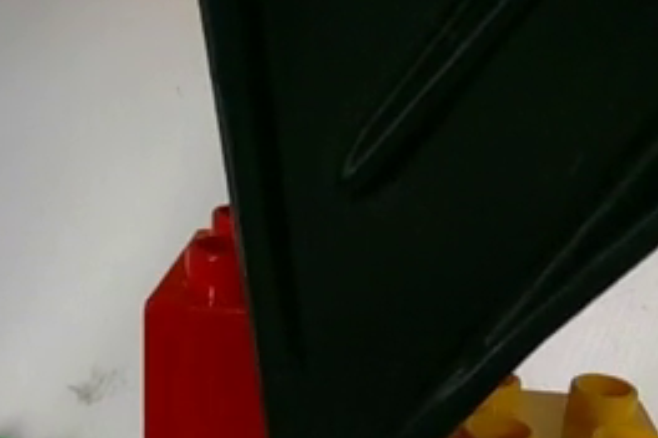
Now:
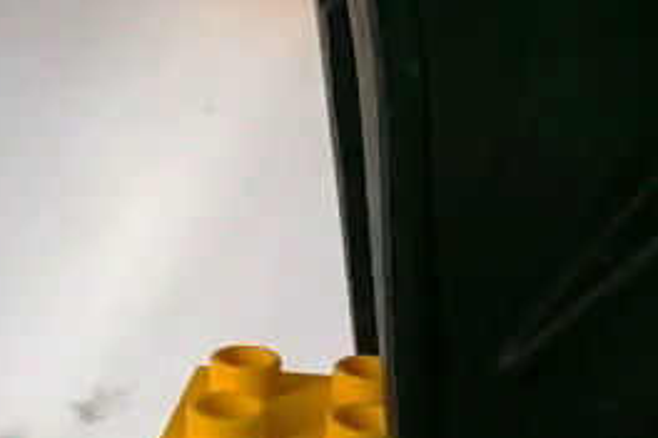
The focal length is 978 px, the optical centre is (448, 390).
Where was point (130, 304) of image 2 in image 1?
[119, 286]
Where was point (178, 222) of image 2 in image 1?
[160, 203]
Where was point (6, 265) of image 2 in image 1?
out of view
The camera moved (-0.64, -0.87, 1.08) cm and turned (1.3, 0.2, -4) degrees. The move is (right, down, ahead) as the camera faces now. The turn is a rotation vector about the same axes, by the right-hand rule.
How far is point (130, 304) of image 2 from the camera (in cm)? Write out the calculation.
Match in image 1: (119, 286)
Lens distortion: small
With the camera's turn undone = (119, 286) rotated by (-1.3, -0.2, 4) degrees = (123, 286)
Parallax in y = 286 - 304 = -18 px
Pixels from centre = 286 - 390 = -104 px
Depth = (focal length * move down - pixels from centre * move ahead) / parallax = (978 * (-0.87) - (-104) * 1.08) / (-18) = (-850.86 - (-112.32)) / (-18) = -738.54 / (-18) = 41.0 cm
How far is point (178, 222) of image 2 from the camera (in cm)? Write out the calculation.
Match in image 1: (160, 203)
Lens distortion: small
With the camera's turn undone = (160, 203) rotated by (-1.3, -0.2, 4) degrees = (170, 206)
Parallax in y = 206 - 222 = -16 px
Pixels from centre = 206 - 390 = -184 px
Depth = (focal length * move down - pixels from centre * move ahead) / parallax = (978 * (-0.87) - (-184) * 1.08) / (-16) = (-850.86 - (-198.72)) / (-16) = -652.14 / (-16) = 40.8 cm
